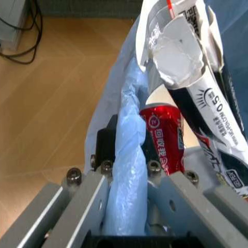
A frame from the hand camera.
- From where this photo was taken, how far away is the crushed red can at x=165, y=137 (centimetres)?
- approx. 14.0 cm
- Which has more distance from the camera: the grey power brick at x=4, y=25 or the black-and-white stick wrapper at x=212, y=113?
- the grey power brick
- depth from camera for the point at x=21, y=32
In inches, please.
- approx. 29.6 in
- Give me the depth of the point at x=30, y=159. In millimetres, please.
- approx. 595 mm
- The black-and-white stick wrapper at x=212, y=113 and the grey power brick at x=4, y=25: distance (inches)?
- approx. 35.9 in
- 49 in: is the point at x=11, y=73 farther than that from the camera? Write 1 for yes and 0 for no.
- 0
